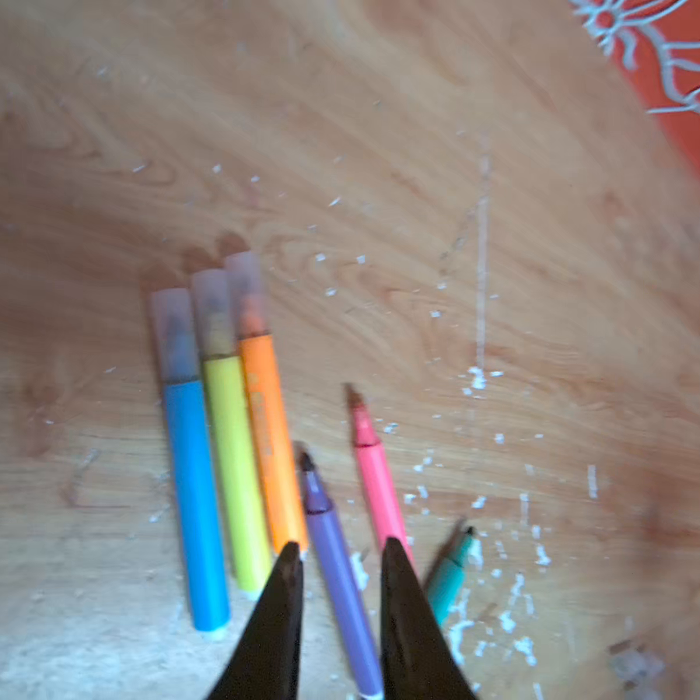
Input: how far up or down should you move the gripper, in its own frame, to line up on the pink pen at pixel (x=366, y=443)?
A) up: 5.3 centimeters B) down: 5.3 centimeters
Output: B
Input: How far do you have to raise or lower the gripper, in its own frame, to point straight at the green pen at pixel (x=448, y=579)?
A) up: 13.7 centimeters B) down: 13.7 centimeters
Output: B
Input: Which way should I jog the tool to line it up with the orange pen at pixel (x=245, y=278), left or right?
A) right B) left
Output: B
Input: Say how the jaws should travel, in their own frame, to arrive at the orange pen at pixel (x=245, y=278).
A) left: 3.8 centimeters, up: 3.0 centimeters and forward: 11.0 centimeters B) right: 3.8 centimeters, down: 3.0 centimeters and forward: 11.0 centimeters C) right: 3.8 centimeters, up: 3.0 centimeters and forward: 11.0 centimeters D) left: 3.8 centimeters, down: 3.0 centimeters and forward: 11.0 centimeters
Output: A
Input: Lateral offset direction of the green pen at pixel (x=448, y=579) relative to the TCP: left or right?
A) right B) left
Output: A
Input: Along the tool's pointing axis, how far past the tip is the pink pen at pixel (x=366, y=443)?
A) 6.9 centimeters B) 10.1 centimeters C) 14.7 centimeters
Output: B
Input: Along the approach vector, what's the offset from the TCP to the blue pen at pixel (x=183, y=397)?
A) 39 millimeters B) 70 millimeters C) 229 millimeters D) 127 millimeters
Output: B
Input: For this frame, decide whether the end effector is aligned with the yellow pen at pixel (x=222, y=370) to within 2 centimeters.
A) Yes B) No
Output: B
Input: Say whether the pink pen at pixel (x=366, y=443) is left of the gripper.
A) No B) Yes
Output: A
